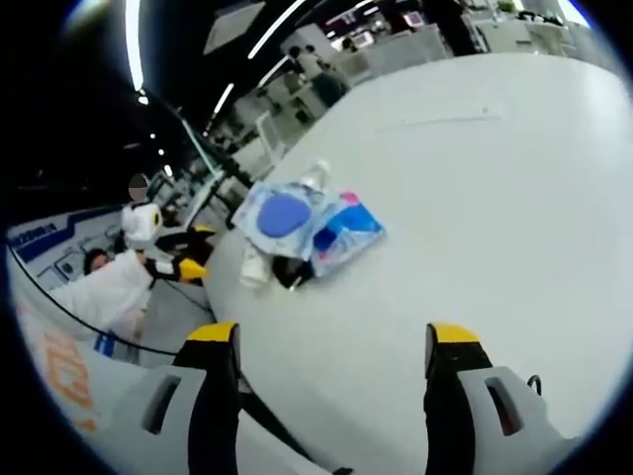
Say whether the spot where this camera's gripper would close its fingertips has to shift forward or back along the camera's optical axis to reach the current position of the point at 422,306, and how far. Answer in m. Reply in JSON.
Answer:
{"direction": "forward", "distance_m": 0.053}

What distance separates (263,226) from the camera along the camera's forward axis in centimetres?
32.8

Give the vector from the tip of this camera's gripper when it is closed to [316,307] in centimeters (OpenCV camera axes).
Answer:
(-2.5, 4.2, 13.2)

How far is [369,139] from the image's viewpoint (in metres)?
0.45

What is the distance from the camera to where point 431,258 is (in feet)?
0.67

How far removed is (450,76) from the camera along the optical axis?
0.43 metres

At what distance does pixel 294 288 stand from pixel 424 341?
0.20m

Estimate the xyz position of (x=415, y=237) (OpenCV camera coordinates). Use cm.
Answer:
(10.4, 0.7, 23.3)

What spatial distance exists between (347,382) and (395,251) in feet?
0.52

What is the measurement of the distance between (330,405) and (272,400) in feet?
0.30

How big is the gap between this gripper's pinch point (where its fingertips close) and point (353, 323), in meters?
0.10

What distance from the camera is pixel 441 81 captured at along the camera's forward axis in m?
0.44

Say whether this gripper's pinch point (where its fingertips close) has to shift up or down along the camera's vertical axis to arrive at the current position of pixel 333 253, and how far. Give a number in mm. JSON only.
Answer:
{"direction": "up", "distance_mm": 29}

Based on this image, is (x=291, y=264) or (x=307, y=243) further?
(x=291, y=264)

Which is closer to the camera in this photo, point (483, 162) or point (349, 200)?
point (483, 162)

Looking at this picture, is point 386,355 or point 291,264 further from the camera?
point 291,264

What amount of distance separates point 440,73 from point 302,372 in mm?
857

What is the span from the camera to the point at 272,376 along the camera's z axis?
226 mm

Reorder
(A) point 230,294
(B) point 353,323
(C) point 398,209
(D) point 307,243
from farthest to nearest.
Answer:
(A) point 230,294 → (C) point 398,209 → (D) point 307,243 → (B) point 353,323

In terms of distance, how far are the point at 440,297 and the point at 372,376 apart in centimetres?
10.2

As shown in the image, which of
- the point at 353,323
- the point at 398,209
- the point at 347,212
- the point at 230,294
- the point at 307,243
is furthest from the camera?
the point at 230,294

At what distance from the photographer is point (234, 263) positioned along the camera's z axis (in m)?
0.48

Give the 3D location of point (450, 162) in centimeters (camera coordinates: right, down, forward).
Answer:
(18.2, -10.3, 26.1)

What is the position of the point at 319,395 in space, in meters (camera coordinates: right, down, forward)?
(-0.009, 0.178, 0.178)

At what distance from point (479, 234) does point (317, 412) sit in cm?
25.9

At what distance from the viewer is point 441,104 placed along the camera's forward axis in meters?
0.37

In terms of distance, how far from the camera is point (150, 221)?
0.891 ft
